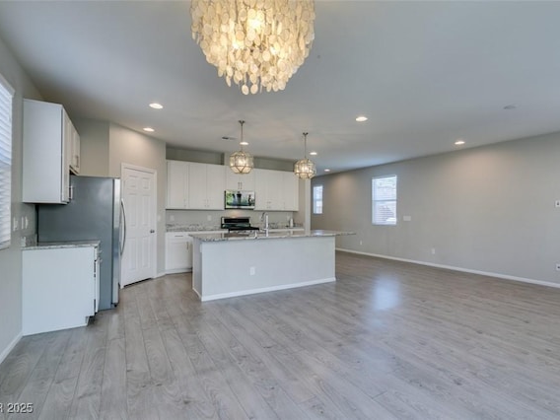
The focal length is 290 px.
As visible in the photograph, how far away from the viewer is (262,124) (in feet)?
15.3

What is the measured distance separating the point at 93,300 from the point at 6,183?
1.46 meters

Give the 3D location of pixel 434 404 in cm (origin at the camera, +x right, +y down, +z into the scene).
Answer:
(105, 132, 189)

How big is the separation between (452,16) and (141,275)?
5.61m

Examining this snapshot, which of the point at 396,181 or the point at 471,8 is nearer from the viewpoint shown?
the point at 471,8

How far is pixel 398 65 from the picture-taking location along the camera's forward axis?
273 cm

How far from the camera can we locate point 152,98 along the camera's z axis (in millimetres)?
3646

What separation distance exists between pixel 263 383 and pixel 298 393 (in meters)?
0.29

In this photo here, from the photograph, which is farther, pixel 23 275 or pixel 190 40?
pixel 23 275

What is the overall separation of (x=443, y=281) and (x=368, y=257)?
289 centimetres

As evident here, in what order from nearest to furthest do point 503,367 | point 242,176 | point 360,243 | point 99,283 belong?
point 503,367
point 99,283
point 242,176
point 360,243

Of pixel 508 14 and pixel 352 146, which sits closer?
pixel 508 14

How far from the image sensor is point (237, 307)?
3902mm

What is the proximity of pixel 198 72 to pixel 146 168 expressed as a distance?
300 centimetres

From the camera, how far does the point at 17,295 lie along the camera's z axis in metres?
2.90

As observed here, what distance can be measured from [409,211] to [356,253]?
221 cm

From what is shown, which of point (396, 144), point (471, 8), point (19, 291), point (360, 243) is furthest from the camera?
point (360, 243)

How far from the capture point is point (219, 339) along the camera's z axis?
2.93 m

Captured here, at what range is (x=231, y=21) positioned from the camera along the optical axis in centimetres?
163

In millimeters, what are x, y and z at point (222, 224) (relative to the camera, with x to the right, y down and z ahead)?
(-1357, 341, 6907)

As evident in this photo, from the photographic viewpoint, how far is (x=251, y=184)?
7129mm

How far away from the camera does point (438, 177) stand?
673cm

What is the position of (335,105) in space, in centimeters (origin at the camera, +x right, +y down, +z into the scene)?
(75, -139, 380)
